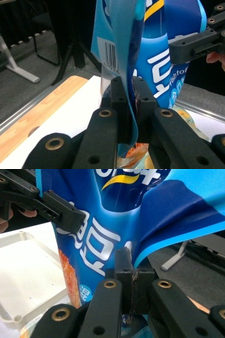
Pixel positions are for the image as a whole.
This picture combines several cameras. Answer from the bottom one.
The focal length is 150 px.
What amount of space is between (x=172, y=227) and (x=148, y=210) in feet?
0.063

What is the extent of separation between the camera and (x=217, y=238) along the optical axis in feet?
4.757

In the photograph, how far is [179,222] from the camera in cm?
8.0

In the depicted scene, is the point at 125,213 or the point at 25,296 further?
the point at 25,296

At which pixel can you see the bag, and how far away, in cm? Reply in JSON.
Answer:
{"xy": [105, 232], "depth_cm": 12.6}

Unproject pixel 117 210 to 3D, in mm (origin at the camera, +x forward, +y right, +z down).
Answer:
(110, 4, -31)

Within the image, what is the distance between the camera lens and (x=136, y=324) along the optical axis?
9.4 centimetres

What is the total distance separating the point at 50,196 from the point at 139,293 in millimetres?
92

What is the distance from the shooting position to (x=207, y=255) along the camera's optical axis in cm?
186.8

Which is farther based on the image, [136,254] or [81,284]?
[81,284]

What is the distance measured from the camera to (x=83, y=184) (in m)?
0.115

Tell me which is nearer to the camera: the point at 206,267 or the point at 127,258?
the point at 127,258

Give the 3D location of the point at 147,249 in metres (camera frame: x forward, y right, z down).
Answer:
(0.086, 0.020, -0.003)

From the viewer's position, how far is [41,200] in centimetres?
12.0

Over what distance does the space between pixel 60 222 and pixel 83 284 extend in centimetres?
7.3

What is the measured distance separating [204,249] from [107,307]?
221.7 cm

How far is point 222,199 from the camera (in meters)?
0.066

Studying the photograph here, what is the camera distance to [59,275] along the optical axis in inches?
17.79
